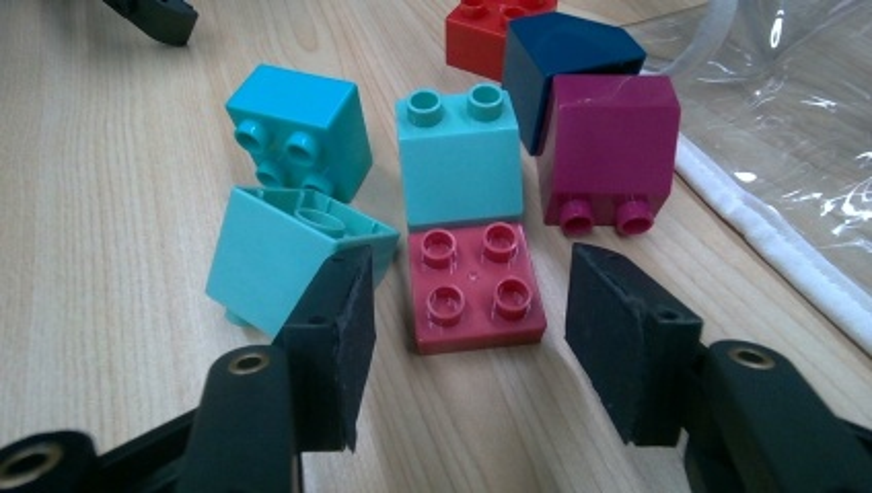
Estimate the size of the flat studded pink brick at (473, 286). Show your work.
Real size: about 3.1 cm
Endpoints: (411, 293), (536, 281)
Apparent size = sqrt((536 - 411)^2 + (293 - 281)^2) = 126 px
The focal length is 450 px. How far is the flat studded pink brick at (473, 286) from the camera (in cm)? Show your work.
Depth = focal length * real size / apparent size = 450 * 3.1 / 126 = 11.1 cm
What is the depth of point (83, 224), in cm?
13.9
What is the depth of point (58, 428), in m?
0.106
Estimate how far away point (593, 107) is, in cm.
11.4
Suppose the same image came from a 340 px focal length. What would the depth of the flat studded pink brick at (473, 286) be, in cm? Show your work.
Depth = focal length * real size / apparent size = 340 * 3.1 / 126 = 8.4 cm
